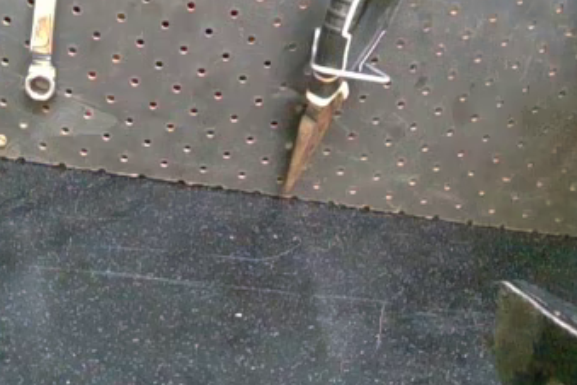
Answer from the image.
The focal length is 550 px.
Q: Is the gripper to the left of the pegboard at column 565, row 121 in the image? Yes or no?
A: Yes.
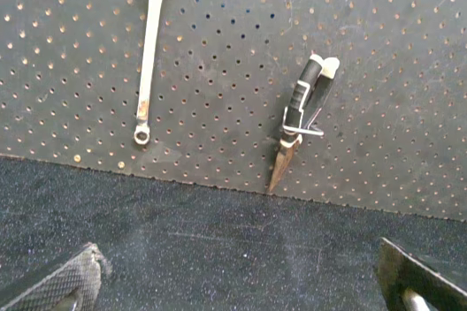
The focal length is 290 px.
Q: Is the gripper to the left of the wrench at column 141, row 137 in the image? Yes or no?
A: No.
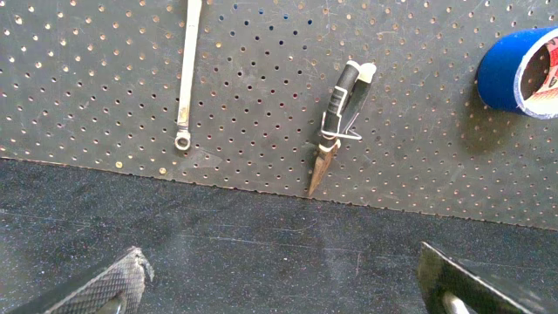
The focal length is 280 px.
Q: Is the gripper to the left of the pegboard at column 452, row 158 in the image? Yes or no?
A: Yes.
